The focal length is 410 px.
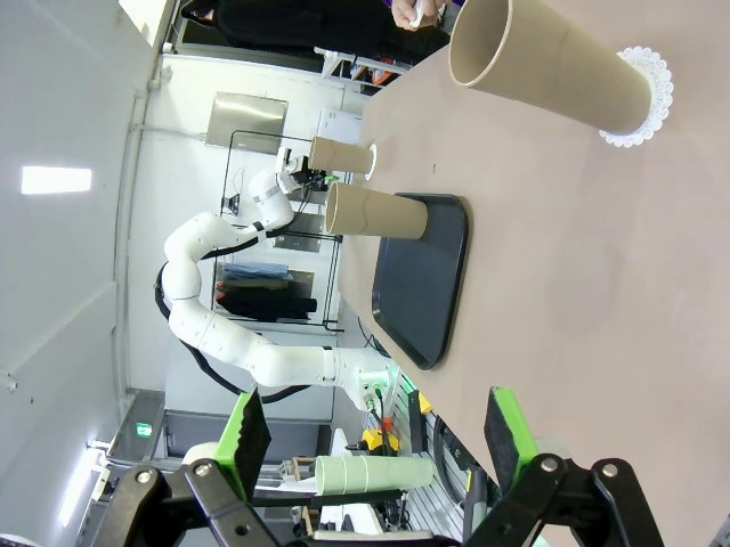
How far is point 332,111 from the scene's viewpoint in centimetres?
417.7

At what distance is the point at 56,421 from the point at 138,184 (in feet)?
8.330

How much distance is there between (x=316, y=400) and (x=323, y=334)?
82.0 cm

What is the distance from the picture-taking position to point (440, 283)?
0.602 meters

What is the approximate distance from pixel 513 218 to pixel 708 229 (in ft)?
0.808

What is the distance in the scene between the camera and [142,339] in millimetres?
4131

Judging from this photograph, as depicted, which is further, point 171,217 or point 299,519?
point 171,217

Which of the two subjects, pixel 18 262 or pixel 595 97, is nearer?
pixel 595 97

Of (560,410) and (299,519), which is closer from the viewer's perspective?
(560,410)

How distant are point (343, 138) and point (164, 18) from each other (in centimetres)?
251.2

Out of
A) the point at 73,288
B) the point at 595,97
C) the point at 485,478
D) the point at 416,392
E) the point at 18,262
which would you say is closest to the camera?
the point at 595,97

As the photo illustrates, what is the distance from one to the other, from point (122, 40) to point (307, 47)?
5.792 feet

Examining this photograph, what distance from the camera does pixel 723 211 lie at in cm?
20.4

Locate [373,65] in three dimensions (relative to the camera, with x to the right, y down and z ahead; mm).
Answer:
(20, -1707, 2927)

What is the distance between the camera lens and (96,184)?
2.916 meters

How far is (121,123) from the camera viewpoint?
317.8cm

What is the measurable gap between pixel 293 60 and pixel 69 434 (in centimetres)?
426.8

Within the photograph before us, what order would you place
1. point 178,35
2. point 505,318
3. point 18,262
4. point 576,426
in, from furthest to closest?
1. point 178,35
2. point 18,262
3. point 505,318
4. point 576,426

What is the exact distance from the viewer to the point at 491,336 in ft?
1.560

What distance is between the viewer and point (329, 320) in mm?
4589

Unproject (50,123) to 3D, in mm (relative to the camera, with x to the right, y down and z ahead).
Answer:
(-2052, -1029, 1938)

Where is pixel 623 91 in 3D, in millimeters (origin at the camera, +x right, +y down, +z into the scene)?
(192, -147, 250)

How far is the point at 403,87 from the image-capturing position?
85.8cm
